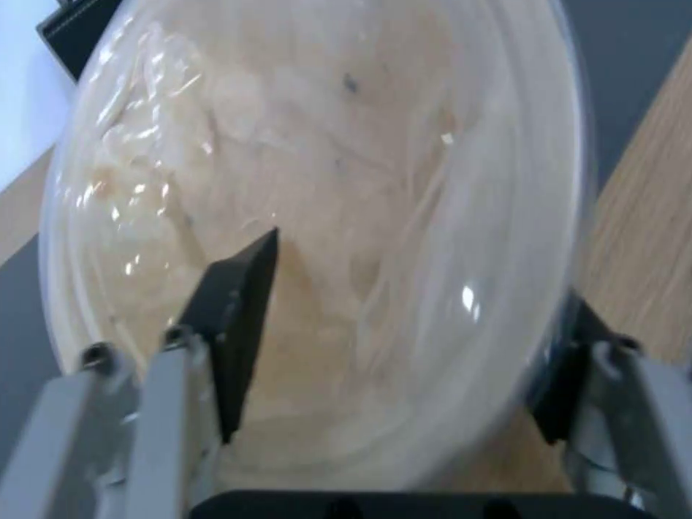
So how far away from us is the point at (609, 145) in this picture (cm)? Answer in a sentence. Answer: Seen from the camera, the point at (609, 145) lies at a depth of 14.6 cm.
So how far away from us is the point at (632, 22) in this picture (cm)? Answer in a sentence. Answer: Seen from the camera, the point at (632, 22) lies at a depth of 17.7 cm.
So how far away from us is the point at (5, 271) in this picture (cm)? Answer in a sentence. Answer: Seen from the camera, the point at (5, 271) lies at a depth of 32.2 cm.
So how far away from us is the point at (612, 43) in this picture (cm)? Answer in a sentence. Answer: Seen from the camera, the point at (612, 43) lies at a depth of 17.4 cm.
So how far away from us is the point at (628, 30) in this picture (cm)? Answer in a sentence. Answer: Seen from the camera, the point at (628, 30) lies at a depth of 17.5 cm.
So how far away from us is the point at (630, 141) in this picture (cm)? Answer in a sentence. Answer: Seen from the camera, the point at (630, 141) lies at a depth of 14.2 cm.
